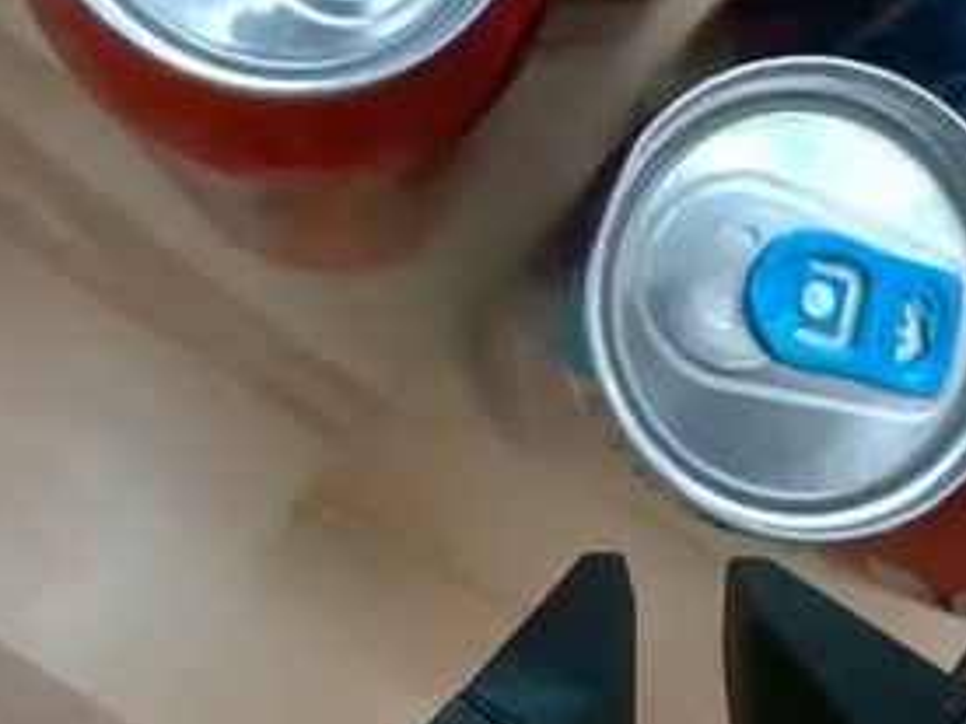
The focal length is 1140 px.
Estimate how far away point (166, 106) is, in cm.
12.4
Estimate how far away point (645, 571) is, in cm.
30.0
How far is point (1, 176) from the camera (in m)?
0.267
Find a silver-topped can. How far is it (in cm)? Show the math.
Location: (768, 327)
Edge pixels: (689, 503), (876, 72)
Size in the image = √((876 − 689)² + (503 − 72)²) = 470 px
Real size ≈ 5.0 cm
Distance from the camera = focal length × real size ÷ size in the image = 1140 × 5.0 ÷ 470 = 12.1 cm
